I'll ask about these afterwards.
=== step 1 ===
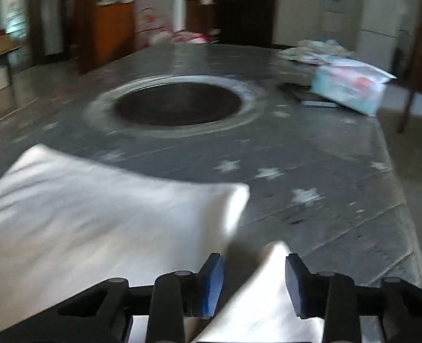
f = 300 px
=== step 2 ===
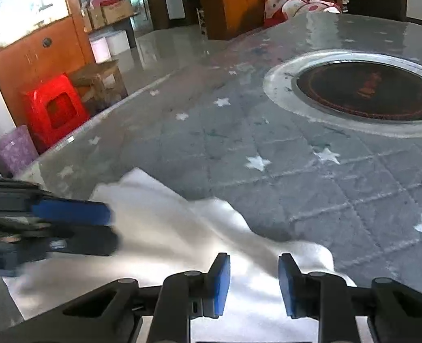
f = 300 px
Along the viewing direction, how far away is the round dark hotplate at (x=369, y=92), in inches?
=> 14.7
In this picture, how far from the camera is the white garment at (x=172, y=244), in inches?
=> 7.9
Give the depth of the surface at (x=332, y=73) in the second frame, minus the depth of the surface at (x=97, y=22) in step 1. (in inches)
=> -98.8
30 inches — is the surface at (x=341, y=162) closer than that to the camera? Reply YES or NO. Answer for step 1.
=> YES
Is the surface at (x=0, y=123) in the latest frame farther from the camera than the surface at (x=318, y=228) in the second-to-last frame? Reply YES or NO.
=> YES
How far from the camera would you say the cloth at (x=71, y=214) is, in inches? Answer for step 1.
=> 10.2
